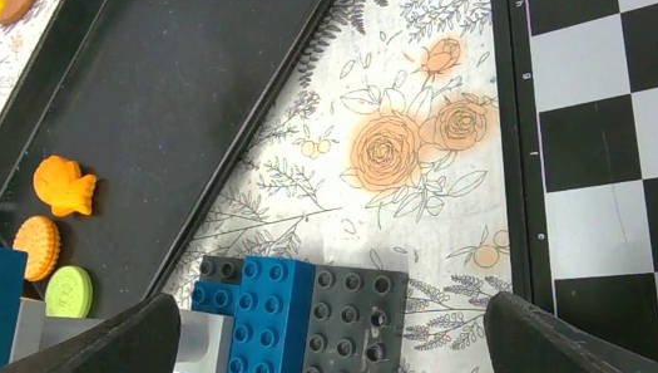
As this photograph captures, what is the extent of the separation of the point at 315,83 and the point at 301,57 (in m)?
0.021

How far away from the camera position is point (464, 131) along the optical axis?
0.881 feet

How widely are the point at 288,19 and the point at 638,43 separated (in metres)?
0.199

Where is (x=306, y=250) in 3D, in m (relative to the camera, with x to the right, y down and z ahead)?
(-0.012, 0.035, 0.296)

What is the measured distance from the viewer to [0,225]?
45.2cm

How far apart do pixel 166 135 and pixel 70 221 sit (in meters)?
0.107

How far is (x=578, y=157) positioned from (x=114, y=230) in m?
0.300

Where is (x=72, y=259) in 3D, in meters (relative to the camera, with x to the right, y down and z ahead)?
(-0.188, 0.053, 0.394)

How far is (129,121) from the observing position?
398mm

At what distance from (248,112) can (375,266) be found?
115mm

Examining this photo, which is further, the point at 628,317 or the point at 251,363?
the point at 251,363

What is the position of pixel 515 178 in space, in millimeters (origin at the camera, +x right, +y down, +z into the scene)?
(79, -3, 231)

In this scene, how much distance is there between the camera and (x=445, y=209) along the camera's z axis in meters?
0.262

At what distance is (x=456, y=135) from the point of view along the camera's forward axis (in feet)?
0.884

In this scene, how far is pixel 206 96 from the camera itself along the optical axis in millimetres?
365

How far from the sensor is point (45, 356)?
95 mm

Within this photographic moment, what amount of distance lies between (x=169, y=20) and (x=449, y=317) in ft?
0.958

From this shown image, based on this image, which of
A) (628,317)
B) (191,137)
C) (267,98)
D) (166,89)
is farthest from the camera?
(166,89)

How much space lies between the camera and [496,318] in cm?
13.8

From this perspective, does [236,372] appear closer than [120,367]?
No

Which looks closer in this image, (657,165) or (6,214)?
(657,165)

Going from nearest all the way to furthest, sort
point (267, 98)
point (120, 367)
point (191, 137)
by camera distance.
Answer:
point (120, 367) < point (267, 98) < point (191, 137)

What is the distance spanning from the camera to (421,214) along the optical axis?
26.8 centimetres
